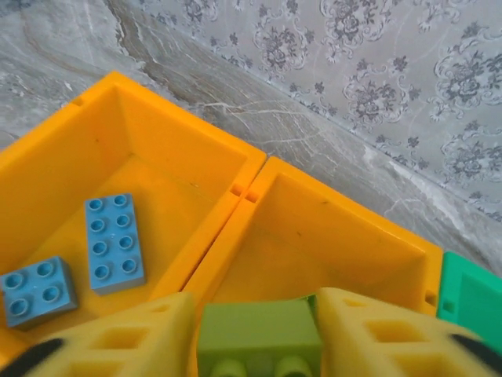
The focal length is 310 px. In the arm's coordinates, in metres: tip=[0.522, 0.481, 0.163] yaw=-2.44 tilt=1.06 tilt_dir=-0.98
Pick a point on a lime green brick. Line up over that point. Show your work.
Lime green brick: at (259, 338)
Where the gripper would land: (255, 304)
Offset right in the picture ≈ -0.002 m
Offset up in the picture ≈ -0.012 m
Picture right, in the arm's axes = (cos(yaw), sin(yaw)) = (cos(-2.44), sin(-2.44)) = (-0.764, -0.645)
Picture up, in the arm's axes = (-sin(yaw), cos(yaw)) = (0.645, -0.764)
Move = offset right × picture right + offset up × picture up = -0.002 × (-0.764, -0.645) + (-0.012) × (0.645, -0.764) = (-0.006, 0.010) m
New position = tip + move = (0.522, 0.481) + (-0.006, 0.010) = (0.516, 0.491) m
Distance to move = √((-0.006)² + 0.010²) = 0.012 m
Lined up to begin with (within 0.02 m)? 0.012 < 0.02, so yes
